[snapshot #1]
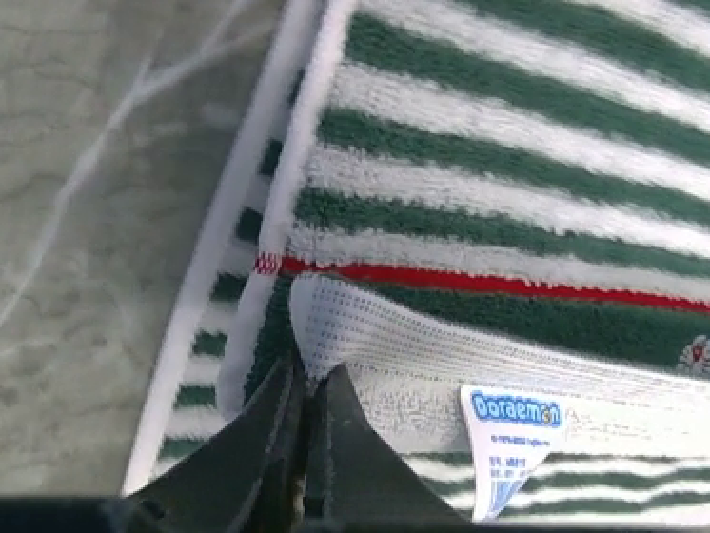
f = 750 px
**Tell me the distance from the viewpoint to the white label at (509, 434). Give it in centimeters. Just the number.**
19.7

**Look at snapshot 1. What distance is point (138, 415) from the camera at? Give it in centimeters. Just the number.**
18.3

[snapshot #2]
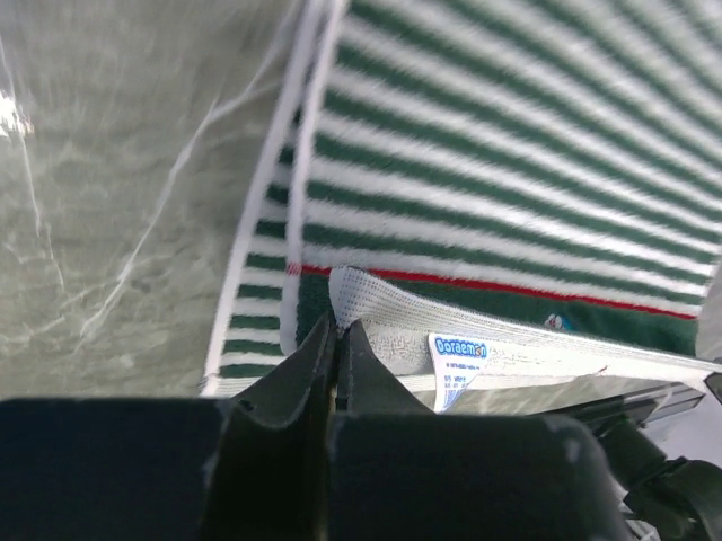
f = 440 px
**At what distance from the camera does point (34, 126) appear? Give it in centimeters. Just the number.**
13.6

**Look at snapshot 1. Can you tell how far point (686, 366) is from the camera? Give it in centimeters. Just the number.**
25.4

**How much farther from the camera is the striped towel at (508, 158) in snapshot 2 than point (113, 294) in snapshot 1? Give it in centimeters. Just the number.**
4.3

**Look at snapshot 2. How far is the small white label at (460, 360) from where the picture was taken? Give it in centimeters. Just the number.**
18.7

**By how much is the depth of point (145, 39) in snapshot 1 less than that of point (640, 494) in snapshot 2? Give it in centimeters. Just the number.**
32.7

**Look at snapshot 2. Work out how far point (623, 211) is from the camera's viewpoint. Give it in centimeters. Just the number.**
25.3

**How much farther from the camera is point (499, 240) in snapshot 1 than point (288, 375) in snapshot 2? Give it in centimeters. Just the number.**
9.7

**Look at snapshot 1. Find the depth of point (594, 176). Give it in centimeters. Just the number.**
19.4

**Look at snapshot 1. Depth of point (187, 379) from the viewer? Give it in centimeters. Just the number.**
18.0

